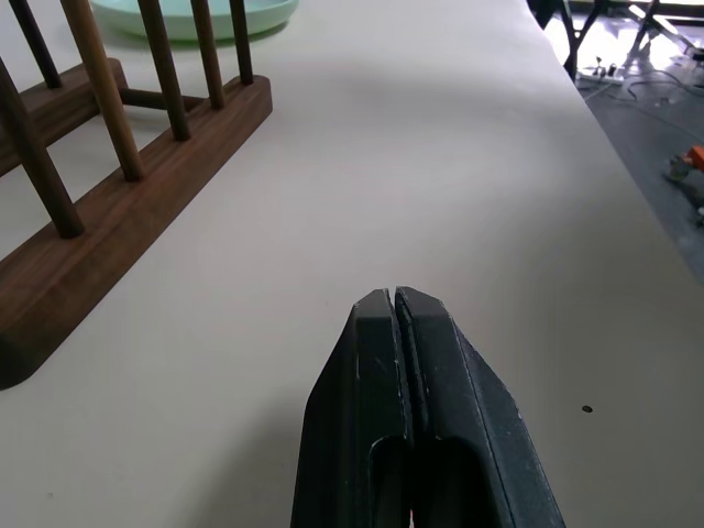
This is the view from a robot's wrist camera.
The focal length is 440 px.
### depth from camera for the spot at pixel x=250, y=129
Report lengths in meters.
Around 0.248 m.

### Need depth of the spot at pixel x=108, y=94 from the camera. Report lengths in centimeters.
Estimated at 15.4 cm.

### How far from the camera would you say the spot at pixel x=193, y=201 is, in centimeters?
Around 20.1 cm.

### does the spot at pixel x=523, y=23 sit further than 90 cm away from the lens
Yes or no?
no

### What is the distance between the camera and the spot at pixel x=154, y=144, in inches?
It's about 7.8 in away.

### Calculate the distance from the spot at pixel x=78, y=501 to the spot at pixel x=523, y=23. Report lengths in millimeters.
It comes to 525 mm.

